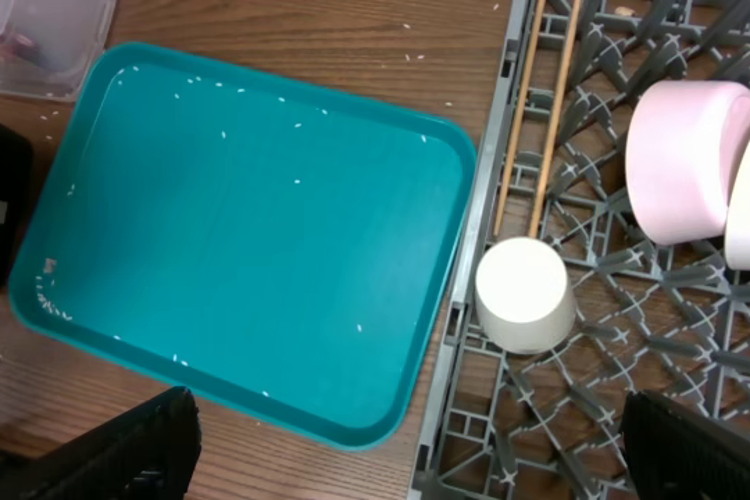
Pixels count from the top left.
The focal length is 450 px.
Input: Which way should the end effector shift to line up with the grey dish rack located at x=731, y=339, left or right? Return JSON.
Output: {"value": "right"}
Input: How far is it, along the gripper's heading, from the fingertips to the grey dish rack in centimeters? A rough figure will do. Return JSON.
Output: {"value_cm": 23}
